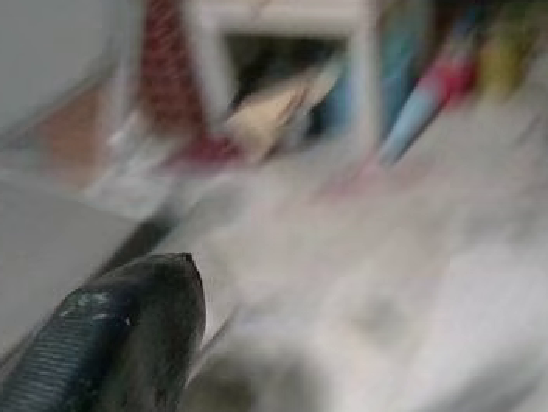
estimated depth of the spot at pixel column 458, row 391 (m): 0.92
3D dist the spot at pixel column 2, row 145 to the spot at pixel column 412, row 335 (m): 0.68
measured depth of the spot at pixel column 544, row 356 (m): 0.94
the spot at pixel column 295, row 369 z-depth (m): 1.02
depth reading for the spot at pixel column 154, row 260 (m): 0.09
